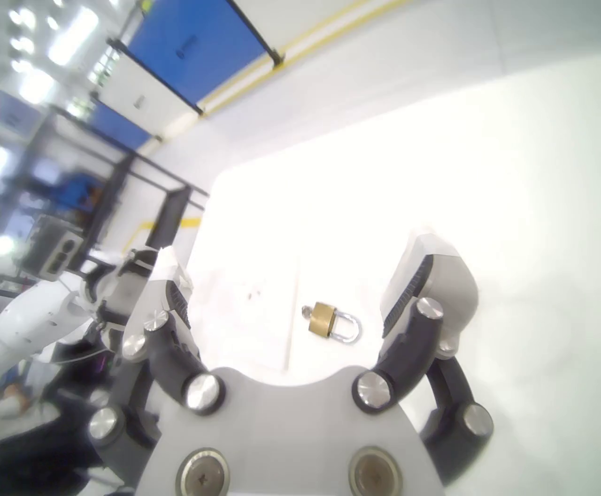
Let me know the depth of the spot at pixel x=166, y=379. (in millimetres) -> 65
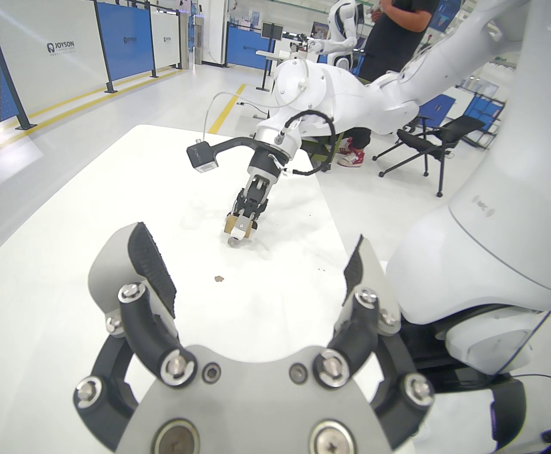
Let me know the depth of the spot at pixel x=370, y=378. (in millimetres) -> 254
